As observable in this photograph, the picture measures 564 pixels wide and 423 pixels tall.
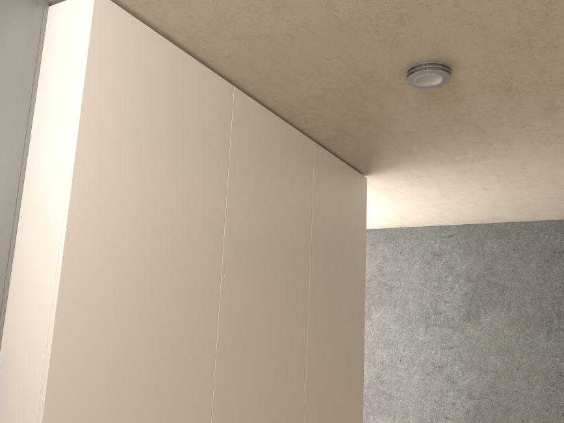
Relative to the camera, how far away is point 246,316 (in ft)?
8.17

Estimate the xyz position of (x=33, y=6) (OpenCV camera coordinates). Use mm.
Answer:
(-818, -673, 1880)

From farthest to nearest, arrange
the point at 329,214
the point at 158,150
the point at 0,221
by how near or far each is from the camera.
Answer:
1. the point at 329,214
2. the point at 158,150
3. the point at 0,221

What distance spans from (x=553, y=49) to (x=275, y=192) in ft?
4.29

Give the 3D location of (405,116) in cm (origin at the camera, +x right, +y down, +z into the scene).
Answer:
(60, -46, 282)

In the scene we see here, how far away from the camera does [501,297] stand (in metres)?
5.01

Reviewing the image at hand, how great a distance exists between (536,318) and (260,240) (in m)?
3.22

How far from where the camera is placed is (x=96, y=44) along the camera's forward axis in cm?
183

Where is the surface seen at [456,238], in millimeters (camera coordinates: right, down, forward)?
(1591, 244, 5300)

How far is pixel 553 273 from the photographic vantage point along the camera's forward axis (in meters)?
4.85

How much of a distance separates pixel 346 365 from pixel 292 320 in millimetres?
724

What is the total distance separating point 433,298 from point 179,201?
12.1ft

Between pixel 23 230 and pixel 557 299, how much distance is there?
14.3 feet

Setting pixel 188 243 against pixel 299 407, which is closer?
pixel 188 243

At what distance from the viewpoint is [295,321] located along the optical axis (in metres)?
2.87

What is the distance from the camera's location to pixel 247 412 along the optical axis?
245cm

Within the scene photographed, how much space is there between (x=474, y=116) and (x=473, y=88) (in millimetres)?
336

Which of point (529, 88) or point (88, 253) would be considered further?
point (529, 88)

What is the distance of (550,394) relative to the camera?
4.68 meters

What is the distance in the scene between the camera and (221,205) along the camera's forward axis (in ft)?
7.81

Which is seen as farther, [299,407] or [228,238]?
[299,407]

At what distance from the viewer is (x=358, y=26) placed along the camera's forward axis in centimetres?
203

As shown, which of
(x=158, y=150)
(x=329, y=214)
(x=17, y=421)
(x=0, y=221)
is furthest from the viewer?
(x=329, y=214)
